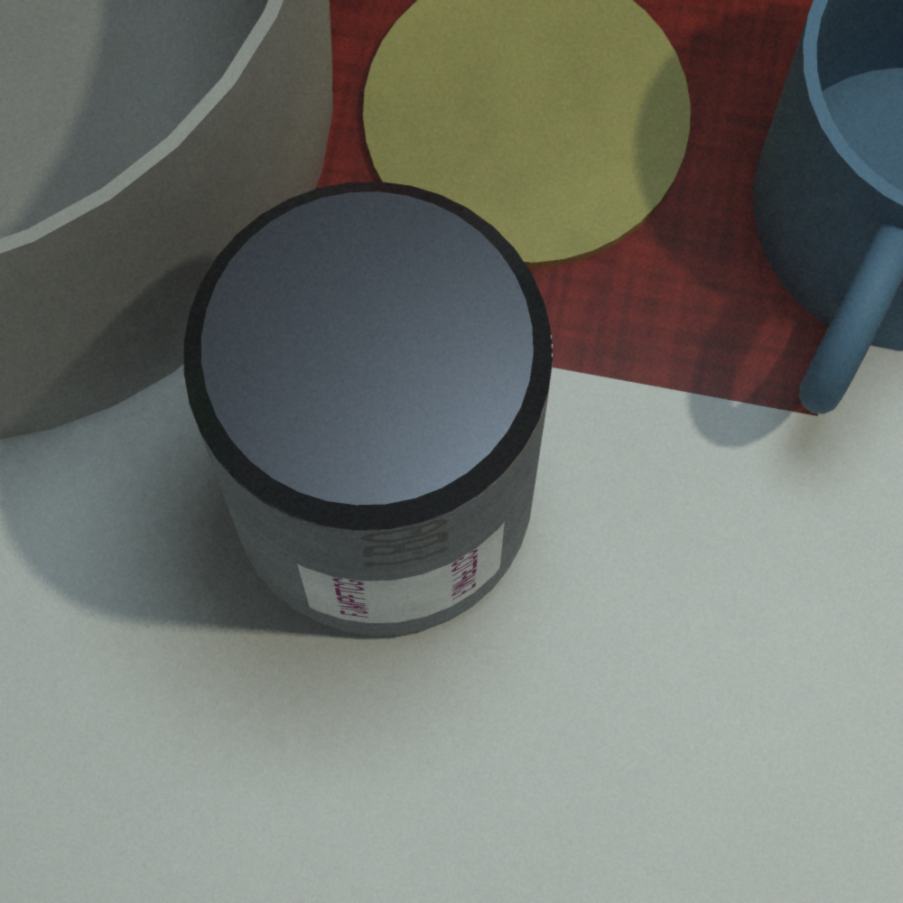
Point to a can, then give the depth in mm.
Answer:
[372, 402], 418 mm

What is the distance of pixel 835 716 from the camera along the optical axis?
0.512 m

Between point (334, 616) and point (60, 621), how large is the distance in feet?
0.232

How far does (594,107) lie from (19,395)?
0.167 m

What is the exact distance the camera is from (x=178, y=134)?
42.9 centimetres

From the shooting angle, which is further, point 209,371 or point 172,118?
point 172,118

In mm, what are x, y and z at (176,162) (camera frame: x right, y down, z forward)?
(-56, -59, 434)

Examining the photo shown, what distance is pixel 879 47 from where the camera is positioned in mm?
543

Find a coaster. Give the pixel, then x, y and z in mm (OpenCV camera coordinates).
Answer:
(532, 117), at (21, -87, 552)

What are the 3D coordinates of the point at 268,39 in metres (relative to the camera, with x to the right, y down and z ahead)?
(-0.038, -0.085, 0.439)

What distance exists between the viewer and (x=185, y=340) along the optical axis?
1.397 feet

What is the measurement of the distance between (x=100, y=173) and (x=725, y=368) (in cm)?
16.8

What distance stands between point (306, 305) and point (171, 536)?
0.389 feet

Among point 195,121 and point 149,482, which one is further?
point 149,482

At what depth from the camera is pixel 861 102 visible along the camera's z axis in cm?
55.3

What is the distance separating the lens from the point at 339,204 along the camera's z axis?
0.430 metres

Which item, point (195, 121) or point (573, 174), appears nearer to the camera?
point (195, 121)

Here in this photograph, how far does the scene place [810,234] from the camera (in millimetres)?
507

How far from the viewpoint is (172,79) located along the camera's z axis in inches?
21.83
